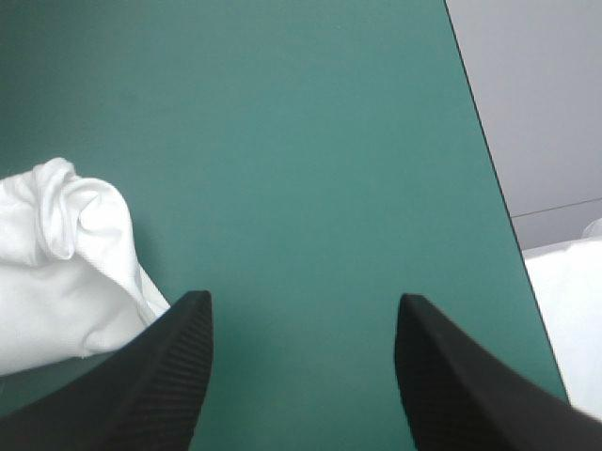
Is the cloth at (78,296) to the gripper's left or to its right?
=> left
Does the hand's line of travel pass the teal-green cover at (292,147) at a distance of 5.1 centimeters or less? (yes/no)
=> yes
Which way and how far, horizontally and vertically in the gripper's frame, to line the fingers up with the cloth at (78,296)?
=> left by 14.3 centimeters / down by 8.8 centimeters
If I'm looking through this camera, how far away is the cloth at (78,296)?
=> approx. 30.0 centimeters
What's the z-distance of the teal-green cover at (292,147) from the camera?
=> approx. 38.2 centimeters
